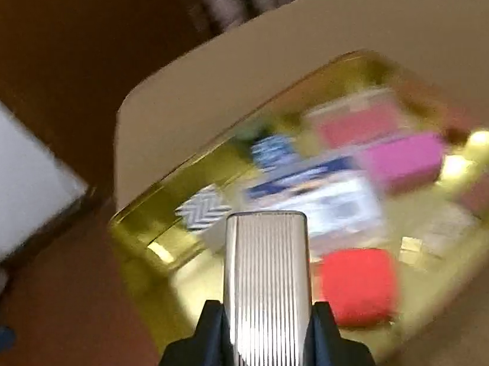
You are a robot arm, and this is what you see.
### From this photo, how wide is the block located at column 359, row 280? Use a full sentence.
Measured across, the block located at column 359, row 280 comes to 4.6 centimetres.

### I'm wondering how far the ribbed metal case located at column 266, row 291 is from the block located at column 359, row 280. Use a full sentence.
A string stretched from the block located at column 359, row 280 to the ribbed metal case located at column 266, row 291 would measure 11.6 centimetres.

